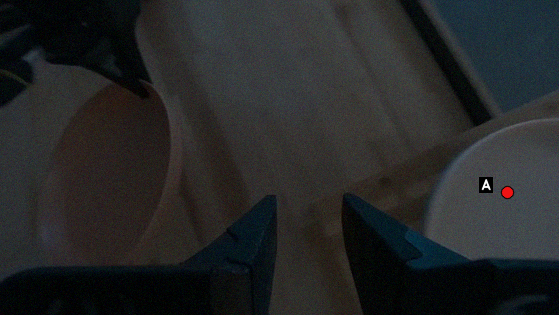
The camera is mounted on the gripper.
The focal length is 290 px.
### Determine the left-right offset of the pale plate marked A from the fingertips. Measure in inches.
From here, 5.5 in right.

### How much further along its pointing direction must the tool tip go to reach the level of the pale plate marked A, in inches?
The pale plate marked A is 3.0 in ahead.

